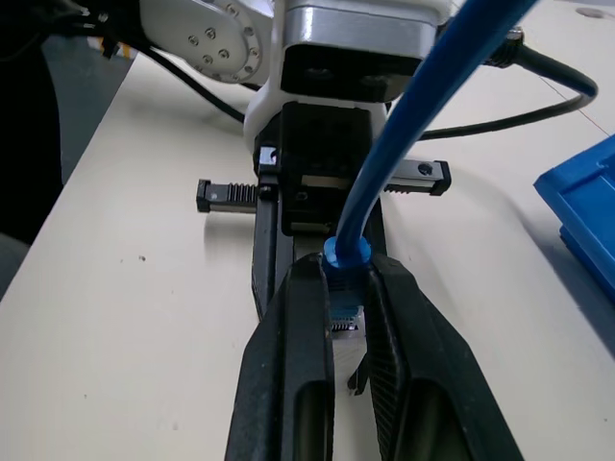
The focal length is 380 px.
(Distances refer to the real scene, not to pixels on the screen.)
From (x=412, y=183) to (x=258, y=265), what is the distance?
78 millimetres

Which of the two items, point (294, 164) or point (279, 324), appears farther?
point (294, 164)

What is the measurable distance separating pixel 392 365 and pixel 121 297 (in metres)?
0.126

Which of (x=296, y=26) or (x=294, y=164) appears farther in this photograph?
(x=294, y=164)

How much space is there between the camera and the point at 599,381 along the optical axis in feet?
0.510

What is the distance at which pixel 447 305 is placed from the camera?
170 mm

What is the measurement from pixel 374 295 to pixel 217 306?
0.094 meters

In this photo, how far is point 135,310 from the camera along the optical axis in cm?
15.0

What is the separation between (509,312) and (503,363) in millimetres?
26

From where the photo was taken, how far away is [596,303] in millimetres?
182

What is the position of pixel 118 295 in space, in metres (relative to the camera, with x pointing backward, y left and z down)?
(-0.153, 0.075, 0.027)

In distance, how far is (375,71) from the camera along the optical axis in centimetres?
10.0

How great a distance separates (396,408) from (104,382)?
0.113 meters

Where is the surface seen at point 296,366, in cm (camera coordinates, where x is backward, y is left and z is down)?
(-6.1, 0.1, 2.2)

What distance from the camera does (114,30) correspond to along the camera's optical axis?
20.6 centimetres

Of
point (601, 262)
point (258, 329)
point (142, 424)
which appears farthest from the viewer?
point (601, 262)

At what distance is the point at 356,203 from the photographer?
0.070 metres

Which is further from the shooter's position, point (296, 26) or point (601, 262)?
point (601, 262)

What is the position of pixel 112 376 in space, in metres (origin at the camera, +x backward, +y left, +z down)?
(-0.134, 0.068, 0.052)

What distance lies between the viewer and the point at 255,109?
0.142 m

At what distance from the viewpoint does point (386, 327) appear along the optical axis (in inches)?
2.73

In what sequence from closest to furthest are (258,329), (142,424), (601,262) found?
(258,329)
(142,424)
(601,262)

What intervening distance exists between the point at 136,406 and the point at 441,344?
0.362 feet
